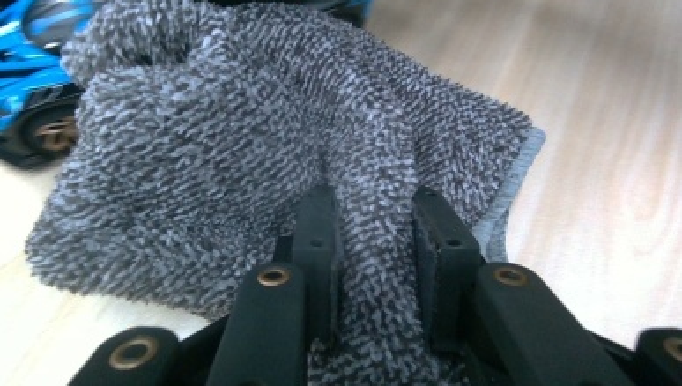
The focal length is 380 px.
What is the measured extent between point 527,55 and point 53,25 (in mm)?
173

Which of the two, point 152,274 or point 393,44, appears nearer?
point 152,274

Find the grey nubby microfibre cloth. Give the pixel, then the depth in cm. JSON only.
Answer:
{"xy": [249, 148], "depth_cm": 8.3}

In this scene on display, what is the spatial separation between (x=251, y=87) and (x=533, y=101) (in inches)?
4.64

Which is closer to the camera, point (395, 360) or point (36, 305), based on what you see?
point (395, 360)

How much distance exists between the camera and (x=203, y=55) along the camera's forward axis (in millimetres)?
85

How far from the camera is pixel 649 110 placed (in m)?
0.157

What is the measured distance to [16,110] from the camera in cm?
10.3

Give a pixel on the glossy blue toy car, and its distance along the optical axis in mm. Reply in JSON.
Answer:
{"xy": [11, 76], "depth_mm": 110}

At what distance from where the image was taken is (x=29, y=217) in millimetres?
115

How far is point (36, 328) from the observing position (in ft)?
0.343

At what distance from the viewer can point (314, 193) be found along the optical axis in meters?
0.086

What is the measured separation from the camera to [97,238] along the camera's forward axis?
0.069 m

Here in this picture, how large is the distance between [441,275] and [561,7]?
0.166m

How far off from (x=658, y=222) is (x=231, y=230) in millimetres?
148

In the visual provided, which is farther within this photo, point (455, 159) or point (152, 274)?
point (455, 159)

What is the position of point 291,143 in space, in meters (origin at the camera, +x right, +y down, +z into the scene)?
(-0.011, -0.011, 0.088)

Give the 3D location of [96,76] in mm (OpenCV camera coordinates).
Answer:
(-49, -23, 75)

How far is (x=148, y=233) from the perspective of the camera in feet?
0.238
